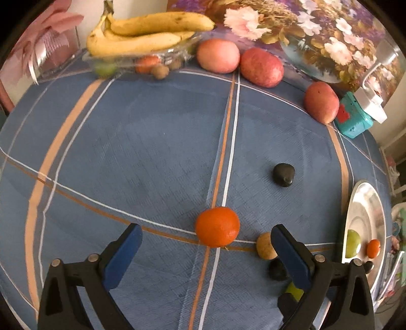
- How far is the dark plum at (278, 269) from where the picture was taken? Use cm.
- 11.7 cm from the camera.
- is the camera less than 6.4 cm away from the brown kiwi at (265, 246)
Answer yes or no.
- no
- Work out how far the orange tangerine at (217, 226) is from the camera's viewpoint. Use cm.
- Maybe 10.8 cm.
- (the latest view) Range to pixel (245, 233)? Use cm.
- Roughly 13.9 cm from the viewpoint.
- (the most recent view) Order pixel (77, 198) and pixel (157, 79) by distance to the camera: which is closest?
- Pixel (77, 198), I think.
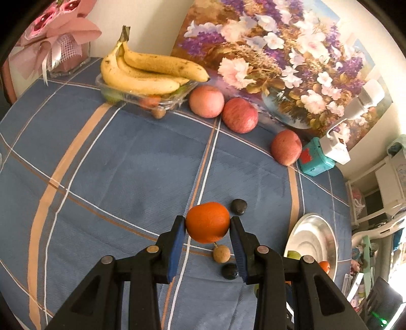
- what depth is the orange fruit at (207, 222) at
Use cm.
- About 10.8 cm.
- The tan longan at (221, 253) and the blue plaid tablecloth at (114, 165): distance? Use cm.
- About 19.9 cm apart.
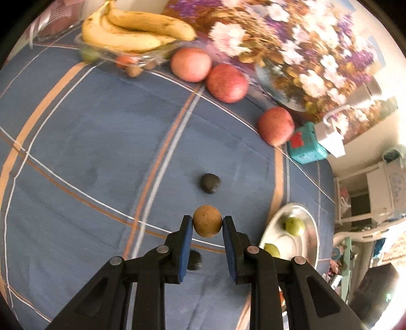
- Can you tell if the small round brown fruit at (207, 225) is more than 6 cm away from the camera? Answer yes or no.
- yes
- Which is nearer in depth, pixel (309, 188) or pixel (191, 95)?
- It's pixel (191, 95).
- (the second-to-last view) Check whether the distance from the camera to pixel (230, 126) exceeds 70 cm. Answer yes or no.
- no
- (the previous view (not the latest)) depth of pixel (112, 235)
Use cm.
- Pixel (112, 235) sits about 16.8 cm away.
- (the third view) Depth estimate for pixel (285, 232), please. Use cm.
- Approximately 26.8 cm.
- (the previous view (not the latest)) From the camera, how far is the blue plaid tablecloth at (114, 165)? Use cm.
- That's 20.5 cm.
